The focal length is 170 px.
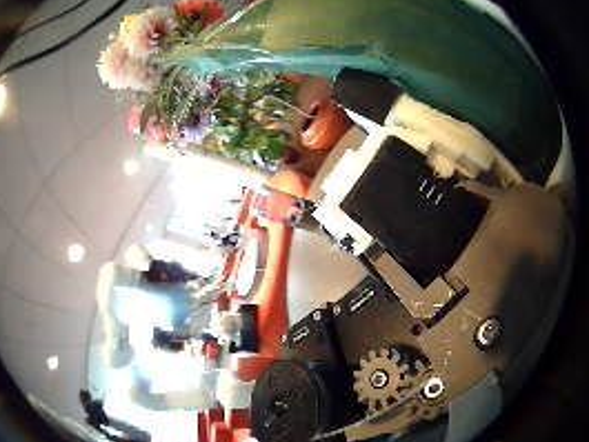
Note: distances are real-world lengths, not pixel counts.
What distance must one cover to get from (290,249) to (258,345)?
732 millimetres

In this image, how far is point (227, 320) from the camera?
1214 mm

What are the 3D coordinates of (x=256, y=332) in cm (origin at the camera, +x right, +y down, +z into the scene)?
(-24.8, 81.8, 108.1)

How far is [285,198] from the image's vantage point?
0.583 meters

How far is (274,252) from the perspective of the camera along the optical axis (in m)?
1.244

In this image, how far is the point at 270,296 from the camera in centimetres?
111.3

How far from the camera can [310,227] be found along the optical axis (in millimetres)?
635

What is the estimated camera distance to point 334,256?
521mm

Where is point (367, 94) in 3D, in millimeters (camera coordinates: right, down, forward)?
(38, -60, 66)

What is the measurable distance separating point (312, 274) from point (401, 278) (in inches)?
12.93

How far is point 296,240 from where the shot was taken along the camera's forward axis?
76.5 centimetres

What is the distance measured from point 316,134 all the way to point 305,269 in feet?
4.861

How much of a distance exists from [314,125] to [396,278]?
67.05 inches

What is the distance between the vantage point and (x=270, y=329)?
3.585 ft

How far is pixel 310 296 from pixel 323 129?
1.586 metres

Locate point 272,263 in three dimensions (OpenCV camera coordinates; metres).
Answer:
(-0.158, 0.313, 1.217)

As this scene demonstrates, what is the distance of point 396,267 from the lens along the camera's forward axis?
335 mm

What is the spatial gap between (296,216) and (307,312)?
1.119ft
